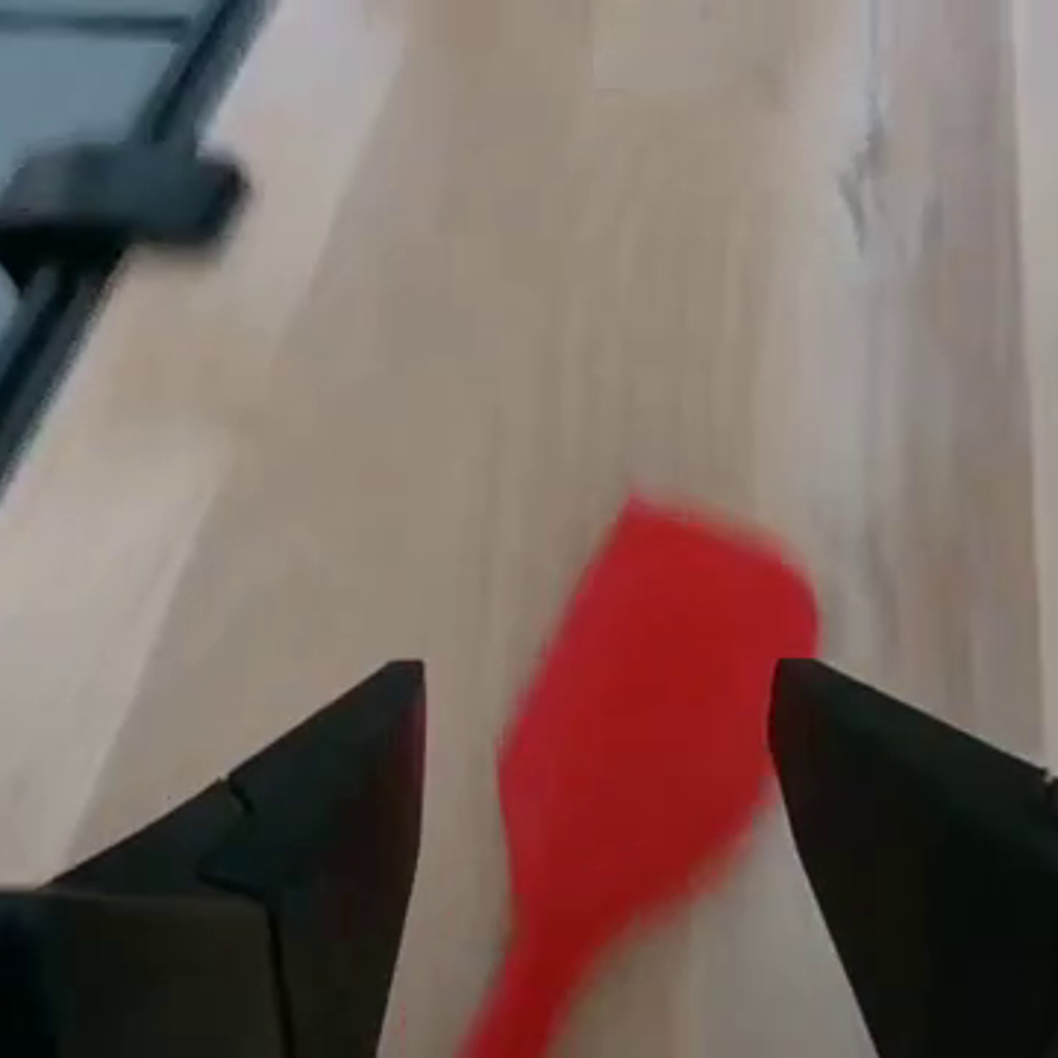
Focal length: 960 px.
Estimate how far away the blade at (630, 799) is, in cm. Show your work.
Real size ≈ 3.6 cm
Edge pixels: (500, 759), (744, 834)
Size in pixels = √((744 - 500)² + (834 - 759)²) = 255 px
Depth = focal length · real size / size in pixels = 960 · 3.6 / 255 = 13.6 cm
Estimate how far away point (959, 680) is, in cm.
14.3
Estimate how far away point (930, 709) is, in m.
0.141
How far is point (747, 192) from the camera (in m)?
0.197
